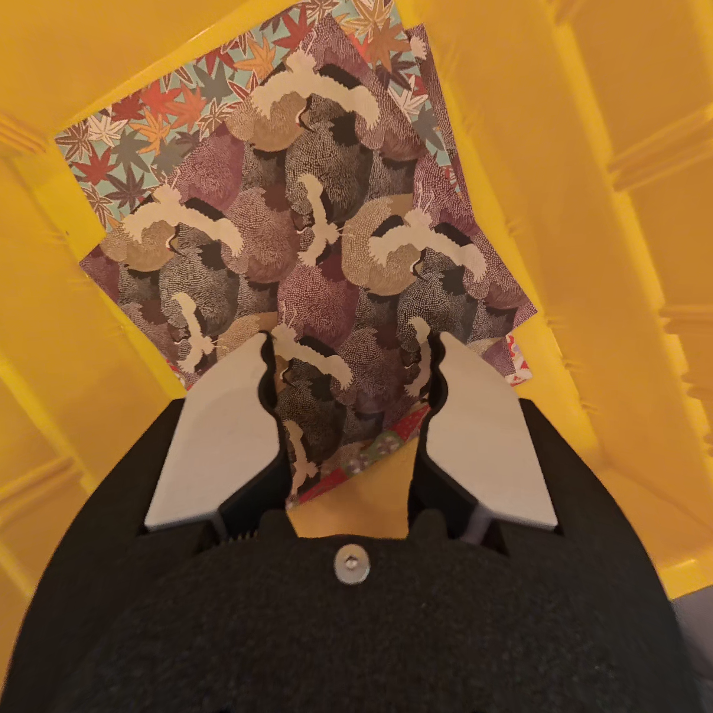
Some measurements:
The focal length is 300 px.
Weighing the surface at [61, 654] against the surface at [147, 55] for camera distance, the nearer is the surface at [61, 654].
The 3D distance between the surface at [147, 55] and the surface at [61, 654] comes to 18.5 centimetres.
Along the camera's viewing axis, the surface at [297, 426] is 15.0 centimetres out.
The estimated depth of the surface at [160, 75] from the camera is 12.5 centimetres.
